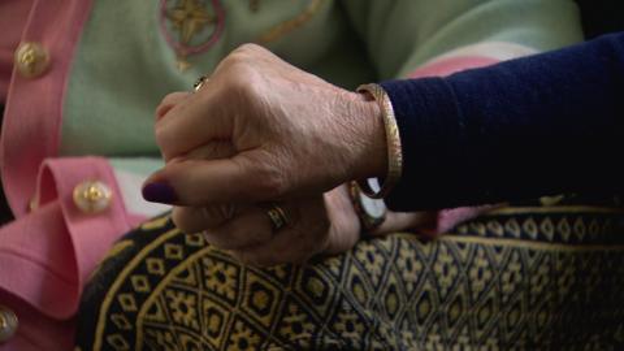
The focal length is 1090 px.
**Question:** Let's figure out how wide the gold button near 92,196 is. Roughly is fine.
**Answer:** 1 in

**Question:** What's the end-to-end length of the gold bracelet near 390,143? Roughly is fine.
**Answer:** 2 in

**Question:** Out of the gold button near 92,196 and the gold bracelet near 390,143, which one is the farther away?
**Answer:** the gold button

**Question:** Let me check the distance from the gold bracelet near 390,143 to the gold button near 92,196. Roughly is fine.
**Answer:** 8 in

